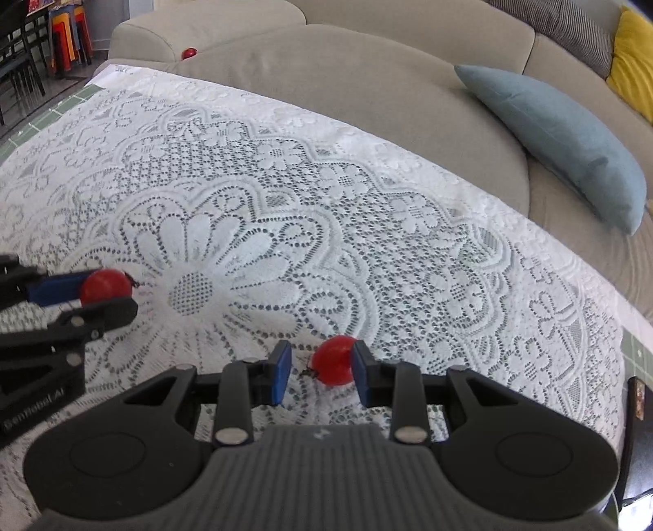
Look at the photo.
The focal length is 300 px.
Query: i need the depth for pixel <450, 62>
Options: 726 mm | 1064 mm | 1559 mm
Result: 726 mm
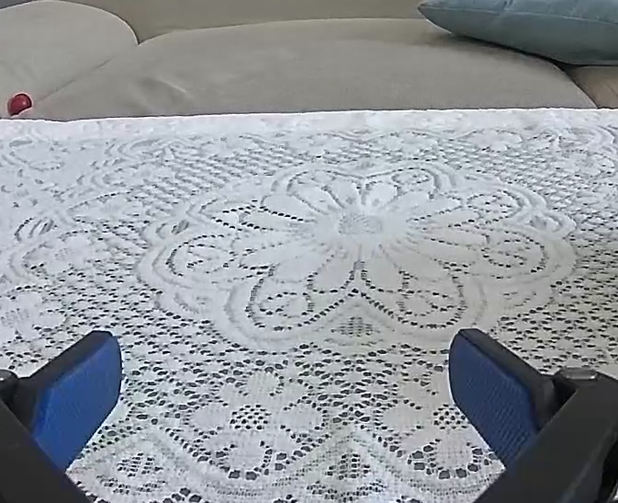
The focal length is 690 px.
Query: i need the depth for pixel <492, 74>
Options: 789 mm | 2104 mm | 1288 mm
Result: 789 mm
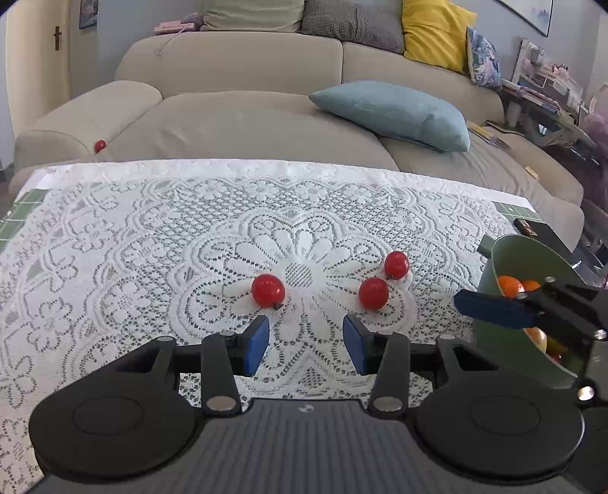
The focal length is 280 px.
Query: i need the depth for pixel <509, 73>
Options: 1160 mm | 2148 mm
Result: 1160 mm
